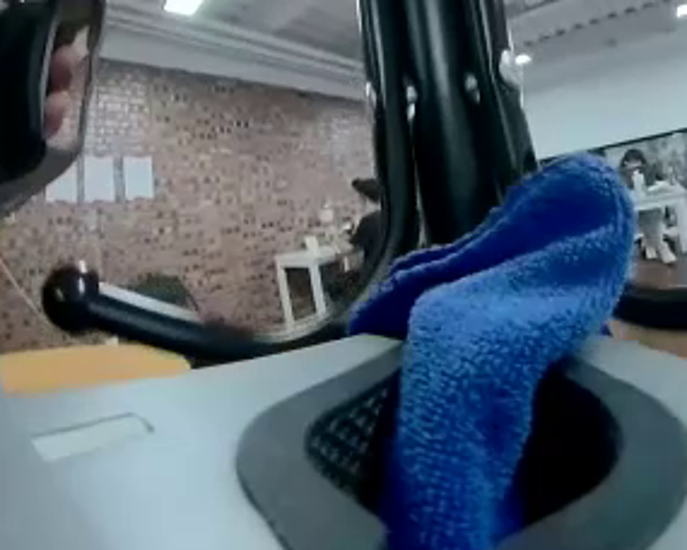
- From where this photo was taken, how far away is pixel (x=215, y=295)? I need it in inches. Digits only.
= 133
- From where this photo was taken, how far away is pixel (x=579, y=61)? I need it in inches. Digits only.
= 132
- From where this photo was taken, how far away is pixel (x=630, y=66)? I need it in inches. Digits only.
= 117
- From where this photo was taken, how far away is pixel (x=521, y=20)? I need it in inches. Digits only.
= 105
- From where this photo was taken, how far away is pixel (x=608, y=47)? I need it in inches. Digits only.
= 116
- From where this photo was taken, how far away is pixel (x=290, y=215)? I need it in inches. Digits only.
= 151
